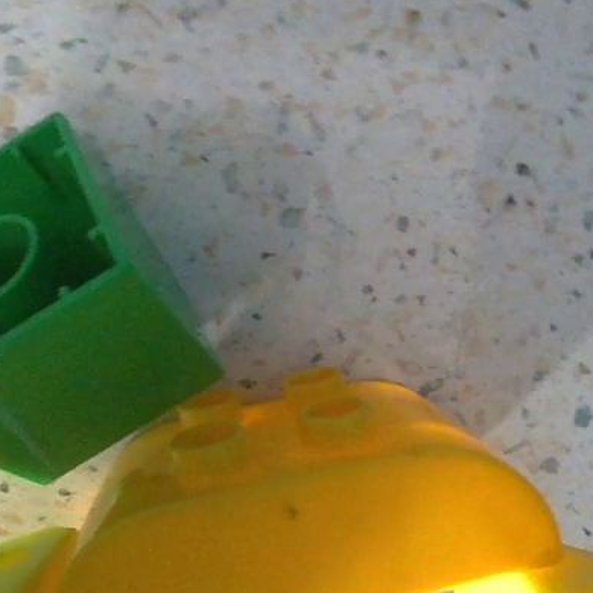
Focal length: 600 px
Relative to my fingers, the green lego is on my left.
Seen from the camera, the green lego lies at a depth of 2.5 inches.
In the camera picture, the vertical way to aim at the green lego is up.
